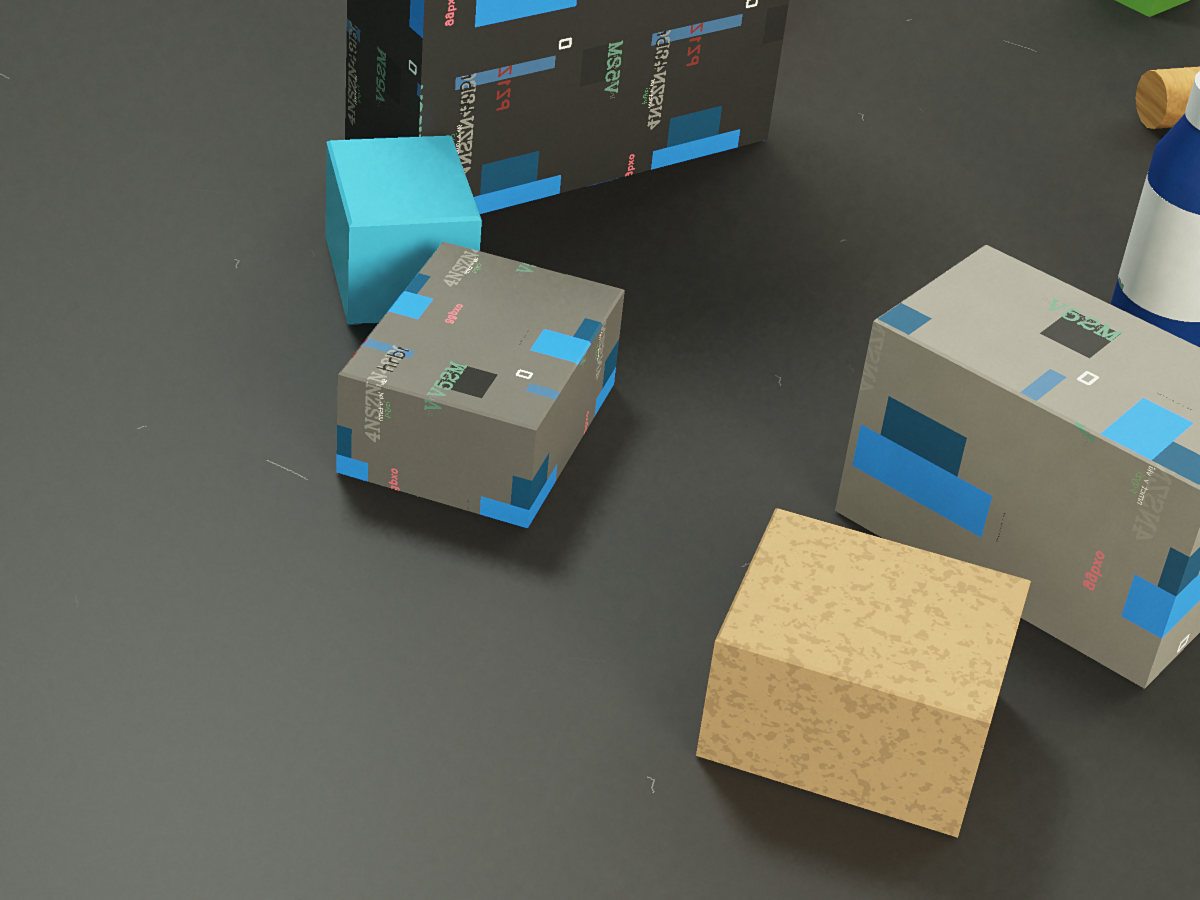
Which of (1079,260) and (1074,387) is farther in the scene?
(1079,260)

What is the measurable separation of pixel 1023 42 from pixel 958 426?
0.386 meters

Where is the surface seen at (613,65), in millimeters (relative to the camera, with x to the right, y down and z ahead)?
(5, -146, 805)

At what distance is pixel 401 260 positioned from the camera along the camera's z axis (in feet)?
2.407

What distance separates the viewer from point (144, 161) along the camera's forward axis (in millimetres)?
821

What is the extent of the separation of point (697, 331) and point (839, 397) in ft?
0.194

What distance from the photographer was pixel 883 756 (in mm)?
572

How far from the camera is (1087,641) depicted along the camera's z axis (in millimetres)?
641

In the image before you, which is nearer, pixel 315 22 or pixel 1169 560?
pixel 1169 560

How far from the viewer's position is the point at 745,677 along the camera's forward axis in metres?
0.573

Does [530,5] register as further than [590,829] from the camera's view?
Yes

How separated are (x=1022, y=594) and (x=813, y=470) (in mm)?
125

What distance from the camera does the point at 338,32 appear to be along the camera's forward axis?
0.918 meters

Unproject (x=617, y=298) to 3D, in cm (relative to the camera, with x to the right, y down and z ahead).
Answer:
(0.6, -5.0, 70.3)

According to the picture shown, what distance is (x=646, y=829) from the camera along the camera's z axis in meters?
0.574

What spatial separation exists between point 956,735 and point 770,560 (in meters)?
0.073

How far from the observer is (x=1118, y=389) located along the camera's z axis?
2.045 feet
